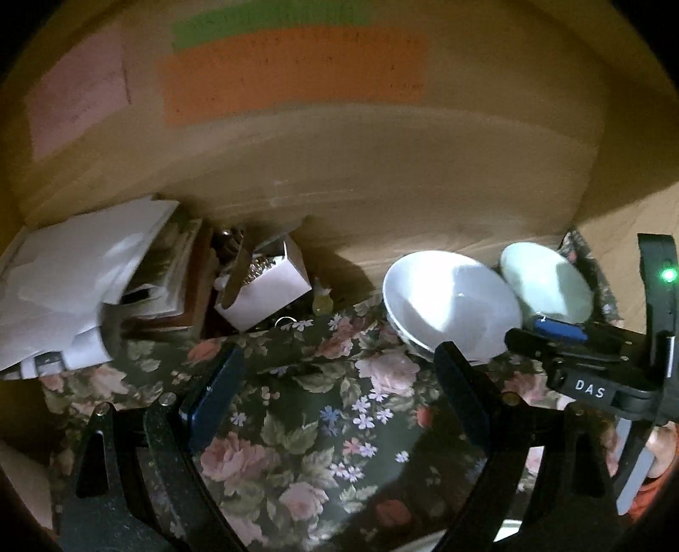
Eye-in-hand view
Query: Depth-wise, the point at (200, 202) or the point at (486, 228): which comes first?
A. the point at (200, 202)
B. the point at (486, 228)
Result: A
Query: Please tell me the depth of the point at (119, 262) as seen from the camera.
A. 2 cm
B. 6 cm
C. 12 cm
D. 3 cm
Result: C
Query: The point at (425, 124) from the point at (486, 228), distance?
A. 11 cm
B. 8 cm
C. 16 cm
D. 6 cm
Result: C
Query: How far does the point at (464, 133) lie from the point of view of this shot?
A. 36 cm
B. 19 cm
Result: B
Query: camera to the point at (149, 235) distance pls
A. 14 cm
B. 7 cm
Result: A
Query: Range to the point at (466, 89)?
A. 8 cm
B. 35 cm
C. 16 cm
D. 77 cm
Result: C
